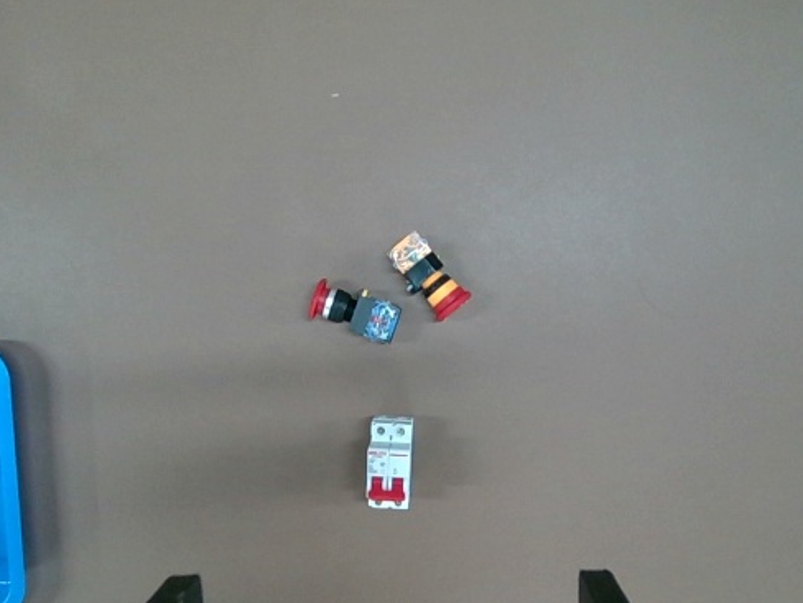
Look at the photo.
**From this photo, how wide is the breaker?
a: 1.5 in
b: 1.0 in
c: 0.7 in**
a: 1.5 in

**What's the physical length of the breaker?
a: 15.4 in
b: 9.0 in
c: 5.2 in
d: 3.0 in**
d: 3.0 in

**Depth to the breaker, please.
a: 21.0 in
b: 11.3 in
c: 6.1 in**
a: 21.0 in

